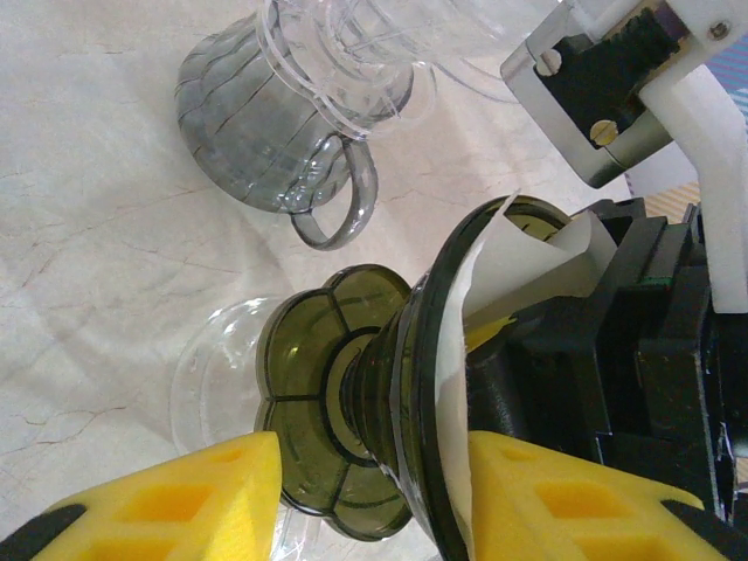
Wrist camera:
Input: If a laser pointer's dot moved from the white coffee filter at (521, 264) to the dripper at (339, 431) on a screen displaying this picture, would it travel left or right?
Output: Left
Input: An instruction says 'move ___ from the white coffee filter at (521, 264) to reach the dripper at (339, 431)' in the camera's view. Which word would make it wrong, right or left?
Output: Right
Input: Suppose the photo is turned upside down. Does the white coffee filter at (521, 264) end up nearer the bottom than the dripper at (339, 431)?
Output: Yes
